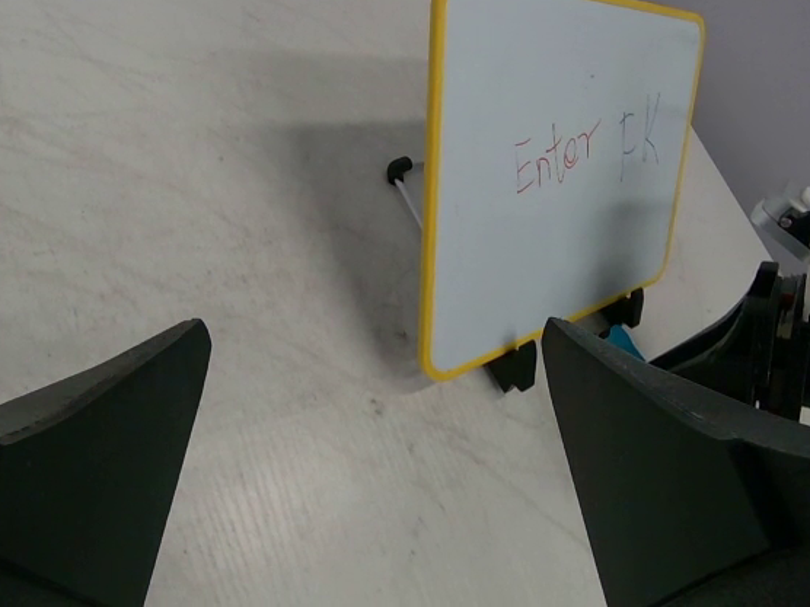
### How far should the end effector advance along its axis to be level with the thin prop leg? Answer "n/a" if you can't see it.
About 21.9 centimetres.

